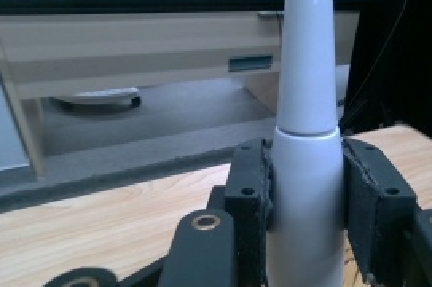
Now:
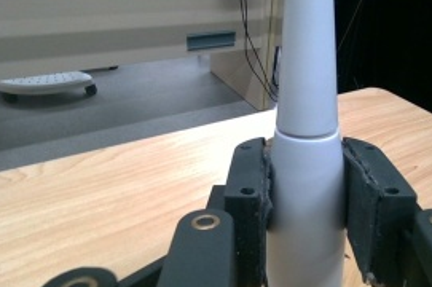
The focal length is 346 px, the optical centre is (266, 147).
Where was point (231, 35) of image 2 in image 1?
[269, 58]
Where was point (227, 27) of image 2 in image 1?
[265, 51]
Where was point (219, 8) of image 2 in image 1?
[259, 34]
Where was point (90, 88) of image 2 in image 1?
[135, 100]
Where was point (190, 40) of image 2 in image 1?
[232, 62]
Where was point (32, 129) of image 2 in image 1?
[86, 136]
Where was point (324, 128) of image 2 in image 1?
moved
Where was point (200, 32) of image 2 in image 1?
[241, 55]
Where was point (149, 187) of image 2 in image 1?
hidden
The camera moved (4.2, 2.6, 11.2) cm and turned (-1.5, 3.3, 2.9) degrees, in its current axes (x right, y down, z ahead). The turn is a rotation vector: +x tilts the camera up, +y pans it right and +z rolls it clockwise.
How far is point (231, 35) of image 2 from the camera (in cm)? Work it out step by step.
Match in image 1: (269, 58)
Lens distortion: small
Without the rotation = (269, 58) rotated by (1.5, -3.3, -2.9) degrees = (244, 49)
Shift in y = 49 − 35 = 14 px
Pixels from centre = 49 − 147 = -98 px
Depth = (focal length × move down − pixels from centre × move ahead) / shift = (346 × 2.6 − (-98) × 11.2) / 14 = (899.6 − (-1097.6)) / 14 = 1997.2 / 14 = 142.7 cm
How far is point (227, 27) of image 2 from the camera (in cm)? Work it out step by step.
Match in image 1: (265, 51)
Lens distortion: small
Without the rotation = (265, 51) rotated by (1.5, -3.3, -2.9) degrees = (240, 42)
Shift in y = 42 − 27 = 15 px
Pixels from centre = 42 − 147 = -105 px
Depth = (focal length × move down − pixels from centre × move ahead) / shift = (346 × 2.6 − (-105) × 11.2) / 15 = (899.6 − (-1176)) / 15 = 2075.6 / 15 = 138.4 cm
